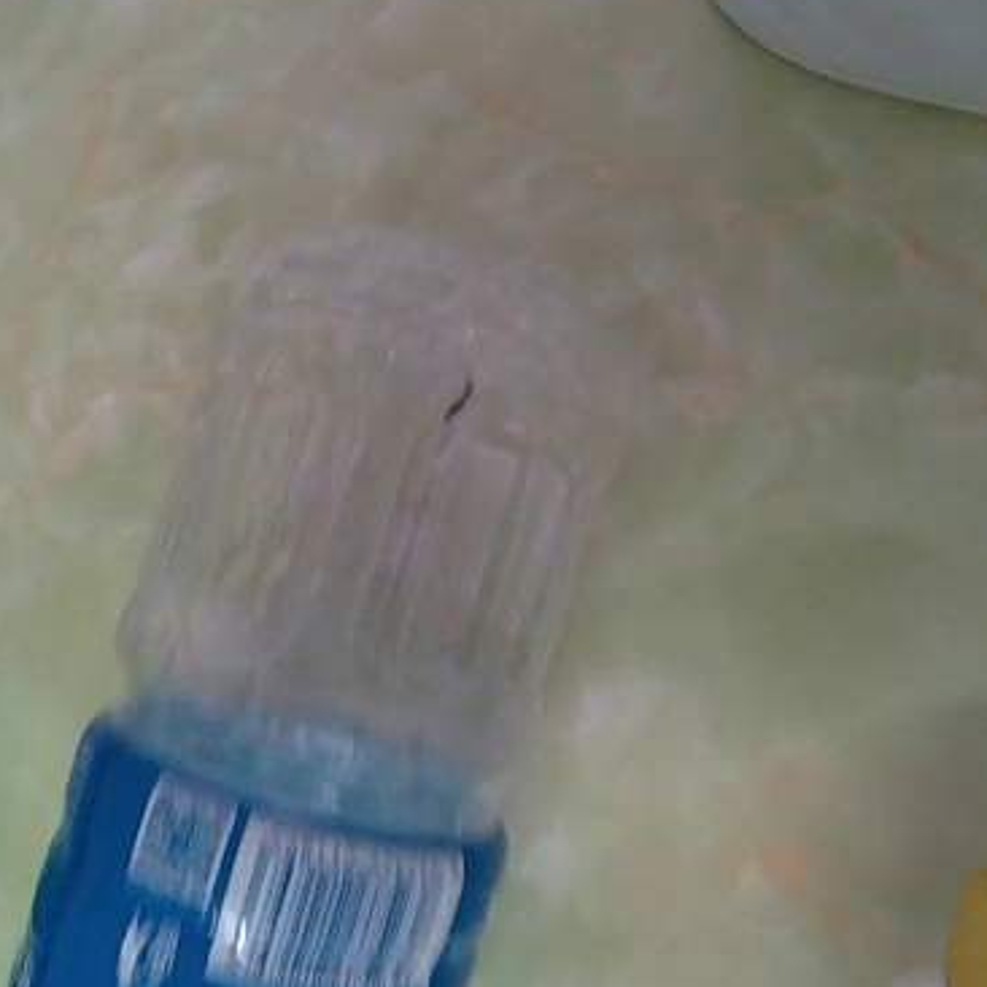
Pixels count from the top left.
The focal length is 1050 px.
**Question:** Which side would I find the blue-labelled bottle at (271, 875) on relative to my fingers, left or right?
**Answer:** Left.

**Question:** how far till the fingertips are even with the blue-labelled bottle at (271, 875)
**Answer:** About 27 mm.

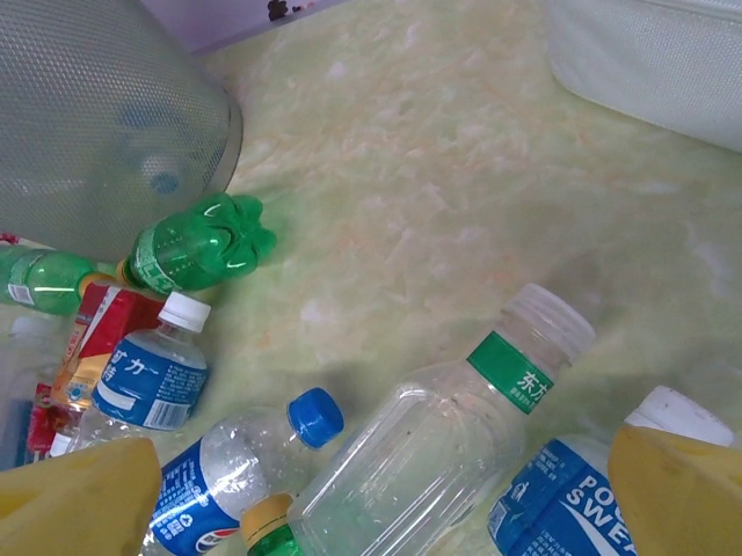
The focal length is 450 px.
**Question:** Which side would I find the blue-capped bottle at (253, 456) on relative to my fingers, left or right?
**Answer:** Left.

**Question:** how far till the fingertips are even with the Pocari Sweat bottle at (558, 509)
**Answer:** About 40 mm.

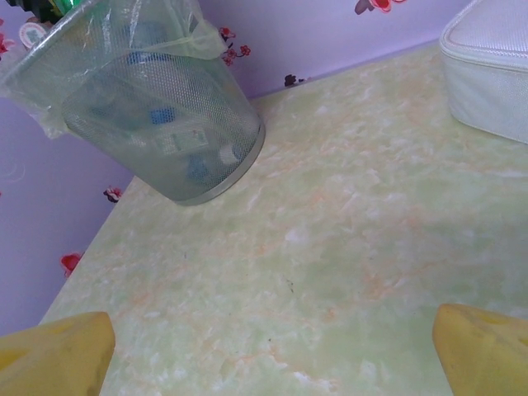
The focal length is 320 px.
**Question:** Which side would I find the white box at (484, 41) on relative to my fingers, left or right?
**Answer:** Right.

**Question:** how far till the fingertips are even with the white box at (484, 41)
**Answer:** About 226 mm.

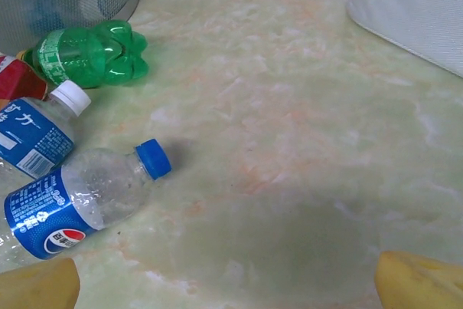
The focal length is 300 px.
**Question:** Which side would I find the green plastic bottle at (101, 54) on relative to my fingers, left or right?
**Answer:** Left.

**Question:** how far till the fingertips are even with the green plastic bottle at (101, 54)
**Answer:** About 224 mm.

